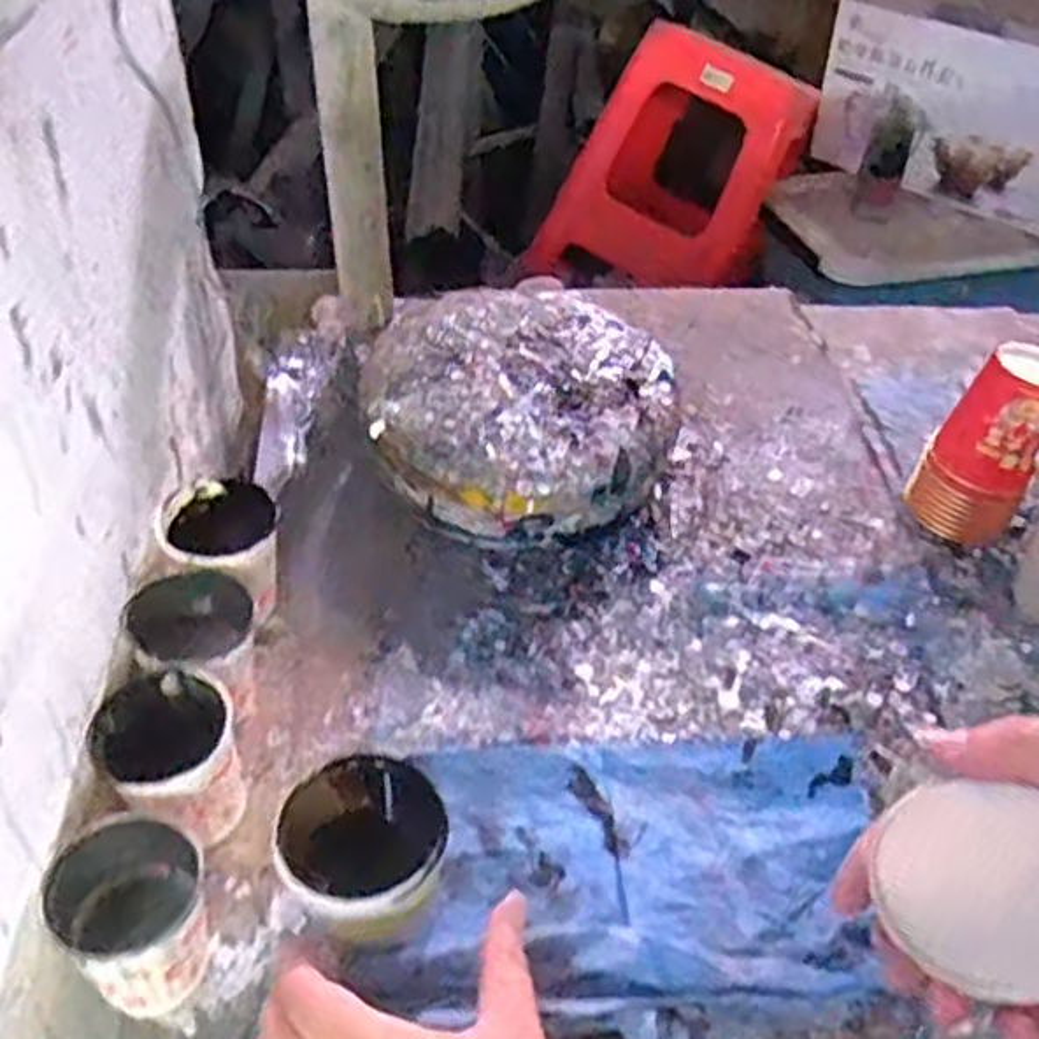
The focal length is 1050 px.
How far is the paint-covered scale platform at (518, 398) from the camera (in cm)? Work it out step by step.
Edge pixels: (359, 408), (679, 408)
Physical span: about 23.8 cm
Span in the image = 679 - 359 = 320 px
Depth = focal length * physical span / span in the image = 1050 * 23.8 / 320 = 78.1 cm
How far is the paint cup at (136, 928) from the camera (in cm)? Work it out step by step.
Edge pixels: (133, 813), (134, 1019)
Physical span: about 9.7 cm
Span in the image = sqrt((134 - 133)^2 + (1019 - 813)^2) = 206 px
Depth = focal length * physical span / span in the image = 1050 * 9.7 / 206 = 49.4 cm
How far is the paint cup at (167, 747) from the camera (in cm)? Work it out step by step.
Edge pixels: (204, 671), (204, 848)
Physical span: about 9.2 cm
Span in the image = 848 - 671 = 177 px
Depth = focal length * physical span / span in the image = 1050 * 9.2 / 177 = 54.6 cm
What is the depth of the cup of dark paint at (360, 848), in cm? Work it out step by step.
Edge pixels: (360, 752), (360, 944)
Physical span: about 9.0 cm
Span in the image = 944 - 752 = 192 px
Depth = focal length * physical span / span in the image = 1050 * 9.0 / 192 = 49.2 cm
